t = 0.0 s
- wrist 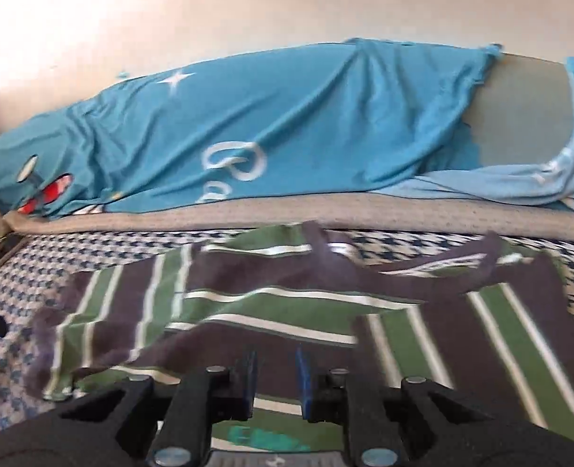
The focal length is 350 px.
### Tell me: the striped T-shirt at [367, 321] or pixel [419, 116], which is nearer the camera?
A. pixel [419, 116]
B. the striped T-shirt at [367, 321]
B

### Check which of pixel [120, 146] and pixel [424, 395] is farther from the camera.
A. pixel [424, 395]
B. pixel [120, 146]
B

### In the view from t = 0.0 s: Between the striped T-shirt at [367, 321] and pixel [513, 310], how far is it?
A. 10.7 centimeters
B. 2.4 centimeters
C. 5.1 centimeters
A

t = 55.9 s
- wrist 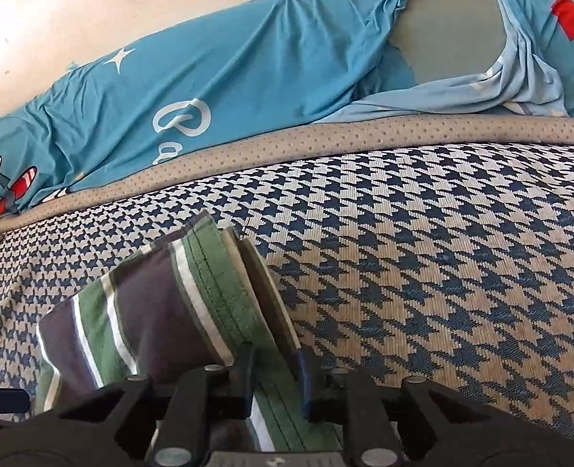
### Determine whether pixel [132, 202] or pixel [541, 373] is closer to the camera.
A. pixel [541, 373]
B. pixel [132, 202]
A

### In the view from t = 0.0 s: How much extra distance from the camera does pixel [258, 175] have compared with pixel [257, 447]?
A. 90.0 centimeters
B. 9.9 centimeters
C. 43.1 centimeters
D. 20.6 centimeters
D

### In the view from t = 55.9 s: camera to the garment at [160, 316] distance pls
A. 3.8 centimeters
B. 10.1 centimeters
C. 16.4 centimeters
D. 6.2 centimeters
C

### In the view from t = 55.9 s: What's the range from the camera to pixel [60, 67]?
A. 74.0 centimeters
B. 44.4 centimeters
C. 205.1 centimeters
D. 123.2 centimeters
B

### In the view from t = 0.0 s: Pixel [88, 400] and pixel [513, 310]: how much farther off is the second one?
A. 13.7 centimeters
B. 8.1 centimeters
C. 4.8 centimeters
A

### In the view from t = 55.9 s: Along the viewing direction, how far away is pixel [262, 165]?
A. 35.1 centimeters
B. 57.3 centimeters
A

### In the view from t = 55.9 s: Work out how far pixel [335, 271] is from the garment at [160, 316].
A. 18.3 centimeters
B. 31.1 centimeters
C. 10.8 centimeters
C

